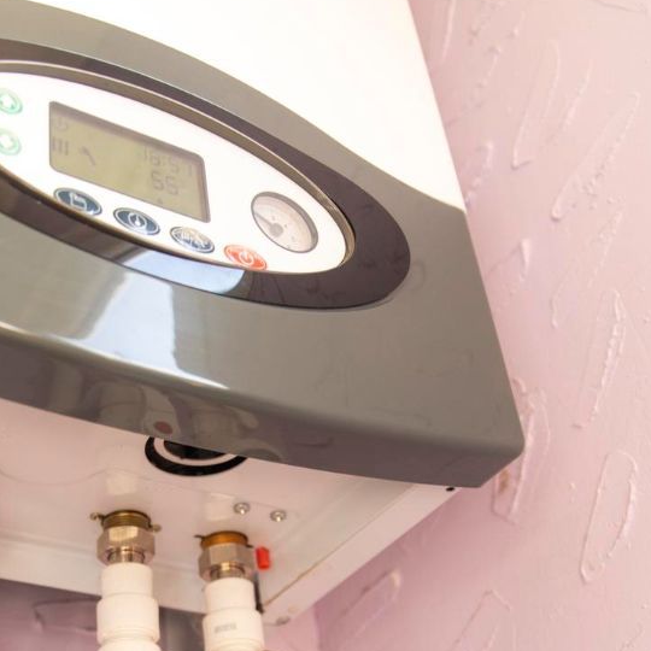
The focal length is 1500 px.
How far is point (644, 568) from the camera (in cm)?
74.1
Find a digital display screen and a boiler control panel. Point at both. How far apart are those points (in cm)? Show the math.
Digital display screen: pixel (128, 163), depth ≈ 68.4 cm
Boiler control panel: pixel (142, 170), depth ≈ 68.6 cm
Offset in the image plane ≈ 0.7 cm
Depth offset = 68.6 − 68.4 = 0.2 cm
Distance = √(offset in the image plane² + depth offset²) = √(0.7² + 0.2²) = 0.7 cm
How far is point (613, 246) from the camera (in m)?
0.812
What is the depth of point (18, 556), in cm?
78.7
